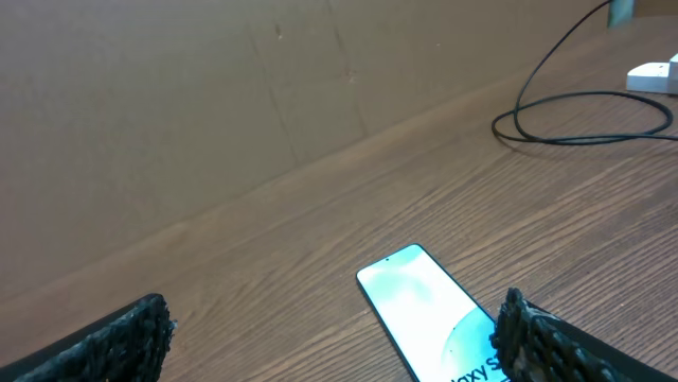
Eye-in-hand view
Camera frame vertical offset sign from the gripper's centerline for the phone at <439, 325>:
down
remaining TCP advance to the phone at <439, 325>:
12.8 cm
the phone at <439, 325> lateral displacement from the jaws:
7.9 cm right
